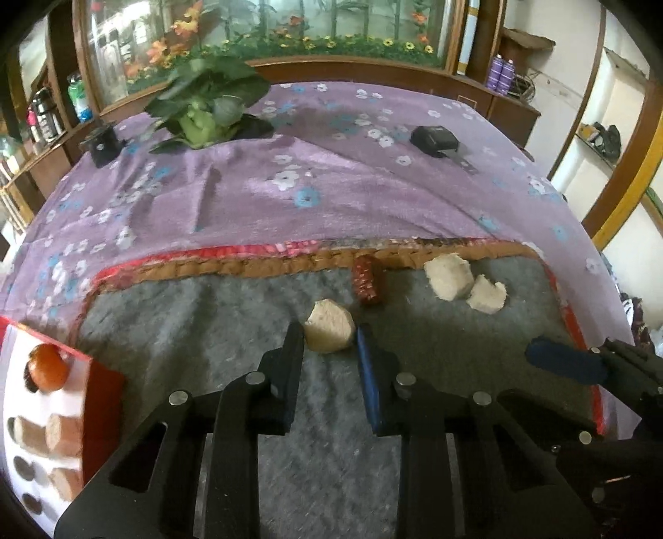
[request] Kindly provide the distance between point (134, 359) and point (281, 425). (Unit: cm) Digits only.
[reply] 11.3
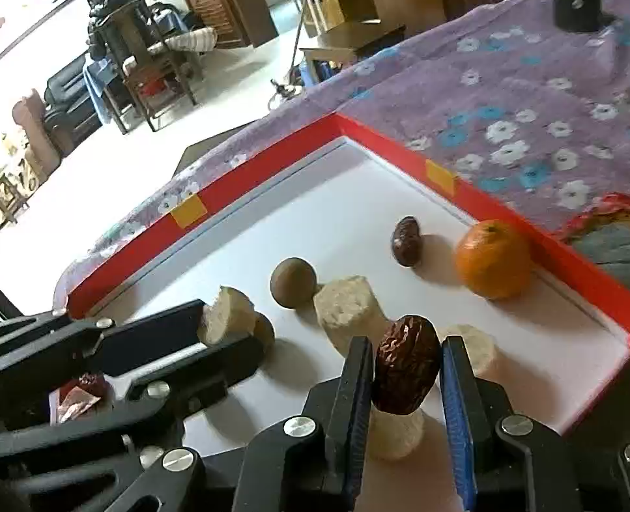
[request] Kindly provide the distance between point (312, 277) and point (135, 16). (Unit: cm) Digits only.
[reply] 299.7
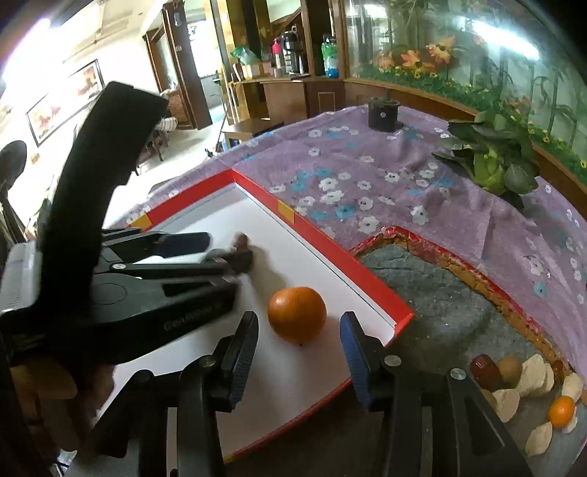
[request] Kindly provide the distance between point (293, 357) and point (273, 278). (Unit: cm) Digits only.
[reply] 6.4
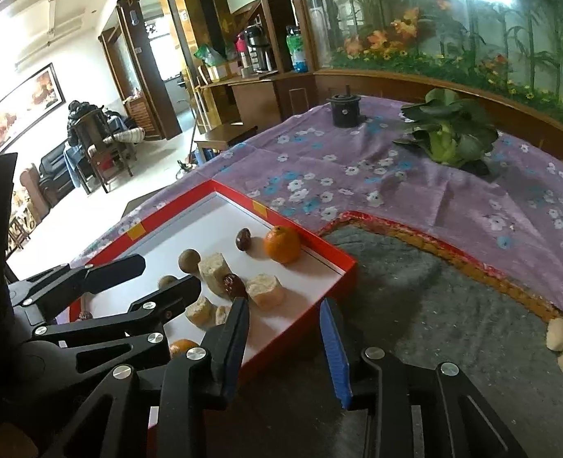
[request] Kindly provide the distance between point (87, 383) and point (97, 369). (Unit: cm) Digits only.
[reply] 0.7
